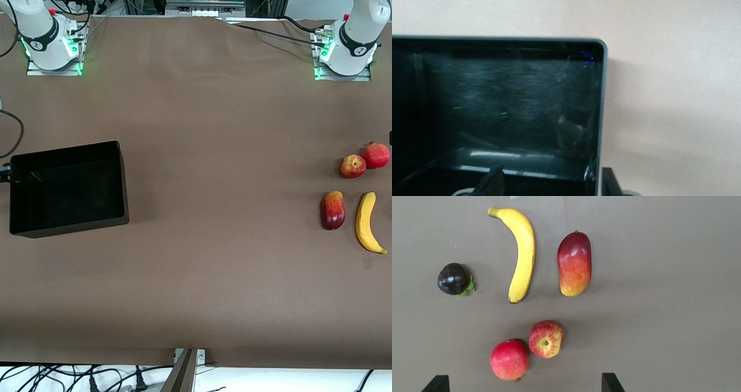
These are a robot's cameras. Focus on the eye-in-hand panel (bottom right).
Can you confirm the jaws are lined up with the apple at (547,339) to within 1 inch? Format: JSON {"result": false}
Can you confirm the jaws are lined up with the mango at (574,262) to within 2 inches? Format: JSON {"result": false}
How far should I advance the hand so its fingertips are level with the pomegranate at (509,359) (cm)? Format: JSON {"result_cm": 32.0}
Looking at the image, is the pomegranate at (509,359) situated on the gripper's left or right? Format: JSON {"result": "left"}
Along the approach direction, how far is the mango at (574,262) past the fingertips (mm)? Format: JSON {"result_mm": 300}
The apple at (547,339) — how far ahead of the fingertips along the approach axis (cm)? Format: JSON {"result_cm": 31.5}
